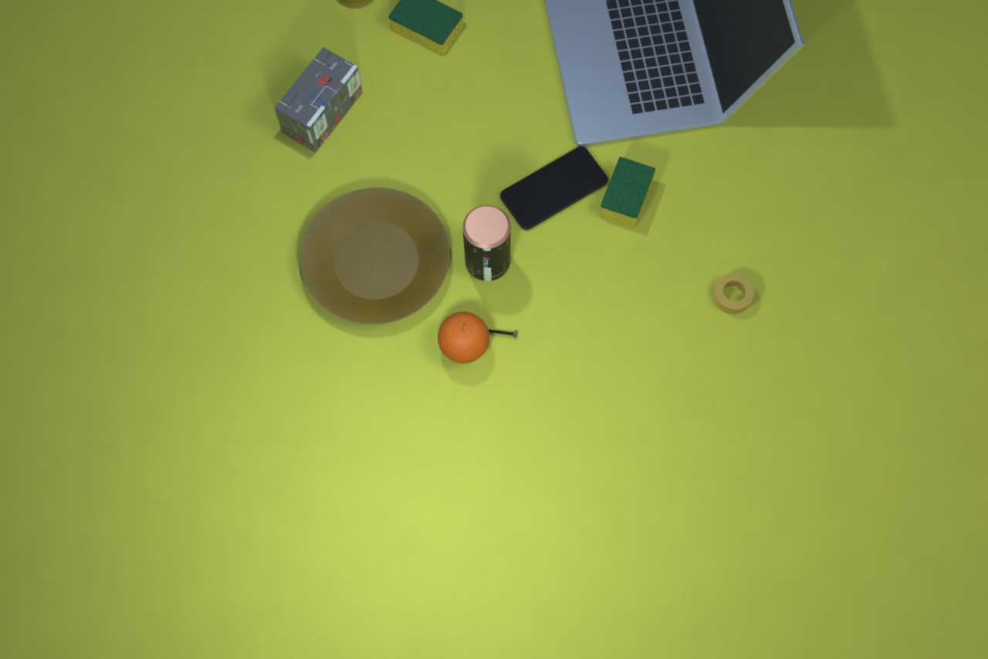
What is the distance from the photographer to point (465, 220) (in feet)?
5.980

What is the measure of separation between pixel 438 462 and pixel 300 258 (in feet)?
1.181

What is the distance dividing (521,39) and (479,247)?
0.431 meters

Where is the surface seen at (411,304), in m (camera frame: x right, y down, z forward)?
(-0.118, -0.036, 1.889)

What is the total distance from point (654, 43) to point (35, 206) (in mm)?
967

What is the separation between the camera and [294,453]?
72.00 inches

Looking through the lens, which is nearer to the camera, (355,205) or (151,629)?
(151,629)

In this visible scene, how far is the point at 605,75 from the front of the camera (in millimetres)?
2029

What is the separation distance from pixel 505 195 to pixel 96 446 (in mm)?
683

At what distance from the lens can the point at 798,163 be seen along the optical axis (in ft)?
6.518

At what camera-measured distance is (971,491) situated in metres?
1.804

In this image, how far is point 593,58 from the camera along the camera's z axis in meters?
2.040

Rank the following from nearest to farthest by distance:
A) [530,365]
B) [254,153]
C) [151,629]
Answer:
[151,629] → [530,365] → [254,153]

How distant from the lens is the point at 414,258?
6.329 ft

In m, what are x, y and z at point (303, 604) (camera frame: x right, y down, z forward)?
(-0.252, 0.364, 1.754)

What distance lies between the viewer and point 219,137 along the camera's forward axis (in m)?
2.008

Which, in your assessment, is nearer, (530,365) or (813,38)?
(530,365)
